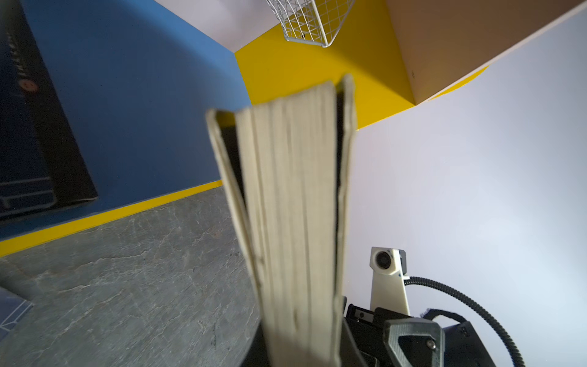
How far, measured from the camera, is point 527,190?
56.0cm

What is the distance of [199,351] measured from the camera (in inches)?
12.23

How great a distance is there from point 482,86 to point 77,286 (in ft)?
2.952

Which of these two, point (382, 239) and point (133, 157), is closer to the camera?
point (133, 157)

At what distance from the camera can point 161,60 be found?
216mm

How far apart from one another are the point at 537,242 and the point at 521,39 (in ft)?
2.428

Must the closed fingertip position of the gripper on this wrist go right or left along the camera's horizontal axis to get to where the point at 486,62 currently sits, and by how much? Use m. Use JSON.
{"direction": "right", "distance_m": 0.125}

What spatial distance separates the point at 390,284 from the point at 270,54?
1.236ft

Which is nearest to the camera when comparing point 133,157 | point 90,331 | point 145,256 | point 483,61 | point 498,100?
point 483,61

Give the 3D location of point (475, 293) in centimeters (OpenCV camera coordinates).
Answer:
(53.0, 31.2, 61.2)

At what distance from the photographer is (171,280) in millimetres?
303

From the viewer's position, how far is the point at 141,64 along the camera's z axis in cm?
19.3

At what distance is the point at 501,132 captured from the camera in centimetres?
56.9

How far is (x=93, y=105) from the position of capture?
14.8 cm

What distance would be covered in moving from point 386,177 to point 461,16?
1.828 ft

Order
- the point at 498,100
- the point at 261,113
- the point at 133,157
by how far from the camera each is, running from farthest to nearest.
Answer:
the point at 498,100, the point at 133,157, the point at 261,113

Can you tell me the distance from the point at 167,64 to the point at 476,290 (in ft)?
2.890

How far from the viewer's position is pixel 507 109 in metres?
0.562

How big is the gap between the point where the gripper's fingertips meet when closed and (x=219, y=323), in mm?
344

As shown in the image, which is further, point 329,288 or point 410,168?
point 410,168

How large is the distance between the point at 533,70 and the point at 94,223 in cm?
96.2

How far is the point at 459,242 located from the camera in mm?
616

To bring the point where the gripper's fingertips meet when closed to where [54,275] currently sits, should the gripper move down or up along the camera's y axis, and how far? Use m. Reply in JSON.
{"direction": "down", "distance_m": 0.036}

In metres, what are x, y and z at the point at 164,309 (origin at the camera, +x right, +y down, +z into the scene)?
(-0.183, 0.166, 0.284)

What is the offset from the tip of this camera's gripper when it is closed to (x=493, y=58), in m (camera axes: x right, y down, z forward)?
(0.122, -0.122, 0.033)

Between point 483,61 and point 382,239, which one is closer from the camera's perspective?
point 483,61

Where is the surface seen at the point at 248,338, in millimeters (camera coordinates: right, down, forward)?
(-15, 46, 64)
